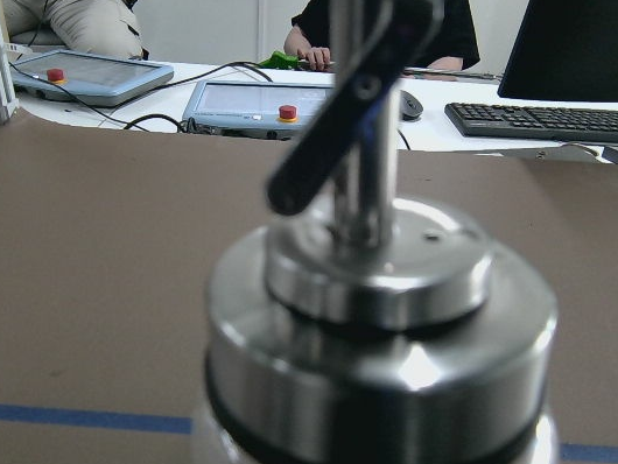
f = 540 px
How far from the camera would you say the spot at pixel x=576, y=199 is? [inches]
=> Along the camera's viewing axis, the spot at pixel x=576, y=199 is 21.5 in out.
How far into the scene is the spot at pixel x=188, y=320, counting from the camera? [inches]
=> The camera sees the spot at pixel x=188, y=320 at a depth of 13.9 in.
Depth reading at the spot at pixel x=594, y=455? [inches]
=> The z-distance from the camera to the spot at pixel x=594, y=455 is 11.3 in.
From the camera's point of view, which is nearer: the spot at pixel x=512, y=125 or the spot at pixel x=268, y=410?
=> Between the spot at pixel x=512, y=125 and the spot at pixel x=268, y=410, the one that comes first in depth is the spot at pixel x=268, y=410.
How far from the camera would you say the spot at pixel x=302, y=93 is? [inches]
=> The distance between the camera and the spot at pixel x=302, y=93 comes out to 40.2 in.
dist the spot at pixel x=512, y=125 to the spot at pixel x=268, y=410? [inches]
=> The estimated distance from the spot at pixel x=268, y=410 to the spot at pixel x=512, y=125 is 37.2 in.
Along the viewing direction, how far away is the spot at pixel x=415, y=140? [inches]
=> The distance between the camera and the spot at pixel x=415, y=140 comes out to 36.6 in.
